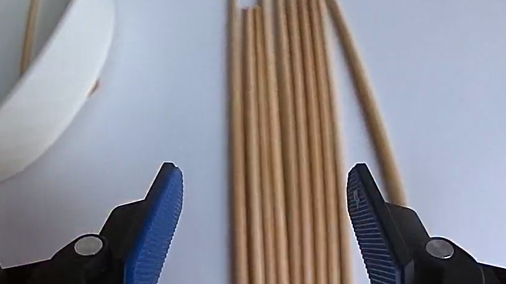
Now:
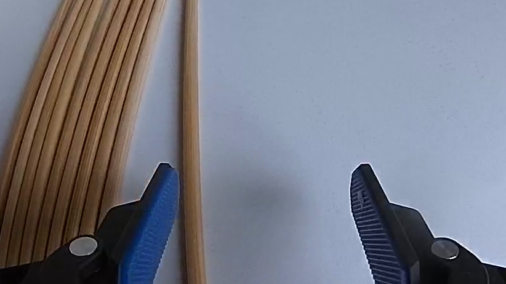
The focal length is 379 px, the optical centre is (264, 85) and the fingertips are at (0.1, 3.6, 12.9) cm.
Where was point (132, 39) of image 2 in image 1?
[318, 82]
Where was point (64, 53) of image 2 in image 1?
[258, 100]
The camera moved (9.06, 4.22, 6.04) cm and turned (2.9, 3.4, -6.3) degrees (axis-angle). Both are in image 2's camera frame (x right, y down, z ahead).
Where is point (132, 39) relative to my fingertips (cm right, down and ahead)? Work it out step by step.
Match in image 1: (318, 82)
Lens distortion: small
With the camera's turn undone = (318, 82) rotated by (-2.9, -3.4, 6.3) degrees = (294, 106)
Parallax in x = 294 - 132 = 162 px
Pixels from centre = 294 - 264 = 30 px
Depth = (focal length · move right - pixels from centre · move ahead) / parallax = (379 · 9.06 - 30 · 6.04) / 162 = (3433.74 - 181.2) / 162 = 3252.54 / 162 = 20.1 cm
Right of the camera ≈ -7.4 cm
Down from the camera ≈ -2.6 cm
From the fingertips = (right, down, depth) - fingertips = (-7.4, -2.6, 20.1) - (0.1, 3.6, 12.9) = (-7.5, -6.2, 7.2) cm
Would closing now pinch that exact spot? no
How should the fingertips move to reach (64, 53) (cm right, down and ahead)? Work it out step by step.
Match in image 1: (258, 100)
Lens distortion: too large to triangulate
Depth by eye ≈ 19.1 cm
Right of the camera ≈ -11.2 cm
Down from the camera ≈ -1.8 cm
From the fingertips = (right, down, depth) - fingertips = (-11.2, -1.8, 19.1) - (0.1, 3.6, 12.9) = (-11.3, -5.4, 6.2) cm
Would closing now pinch that exact spot? no
